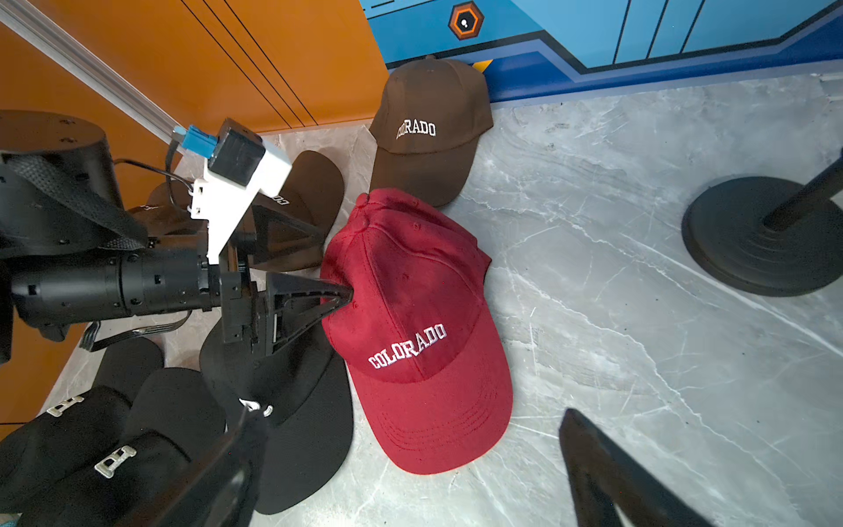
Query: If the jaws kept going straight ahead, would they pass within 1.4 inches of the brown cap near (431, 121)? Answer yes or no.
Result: no
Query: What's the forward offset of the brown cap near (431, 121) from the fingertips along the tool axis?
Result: 15 inches along the approach axis.
